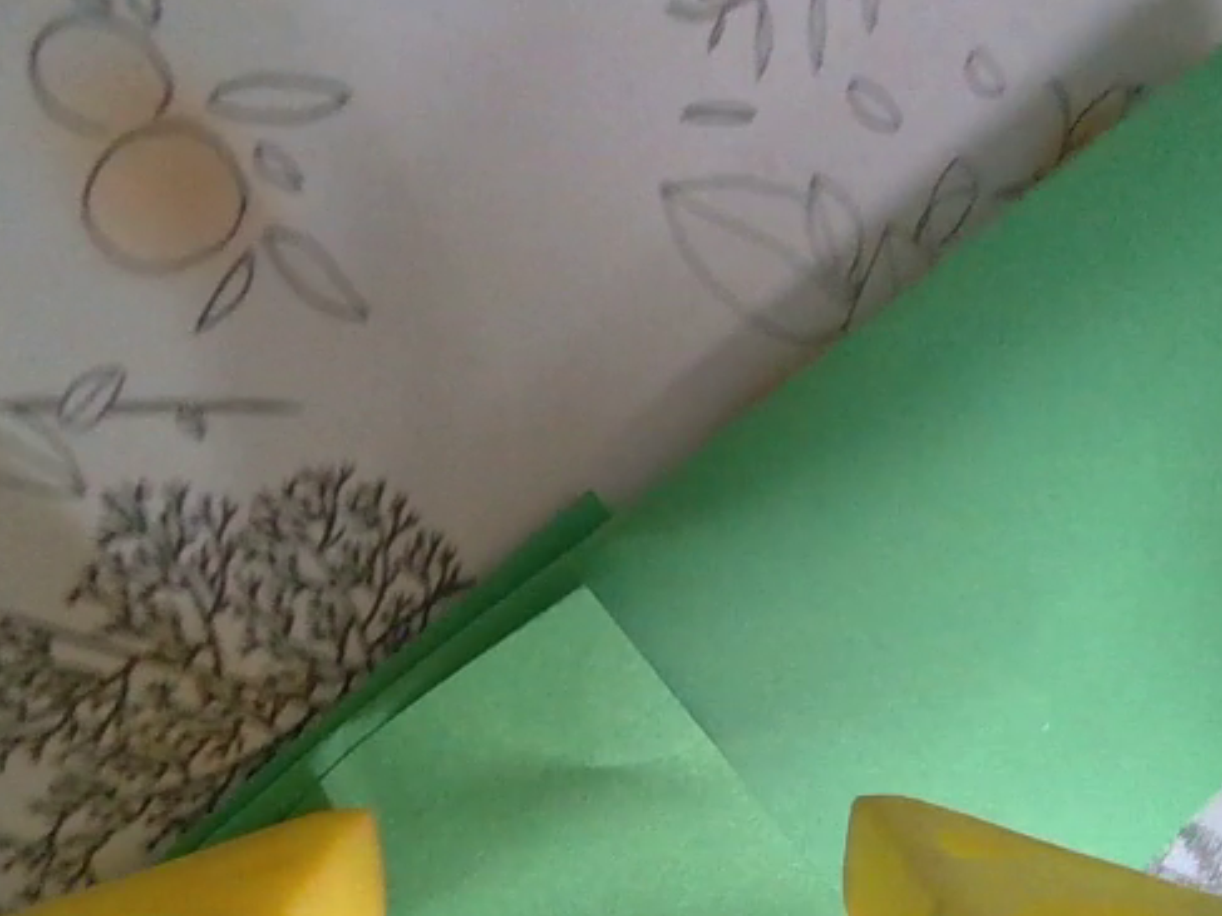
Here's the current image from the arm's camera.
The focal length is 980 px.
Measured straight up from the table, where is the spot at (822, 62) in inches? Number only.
0.0
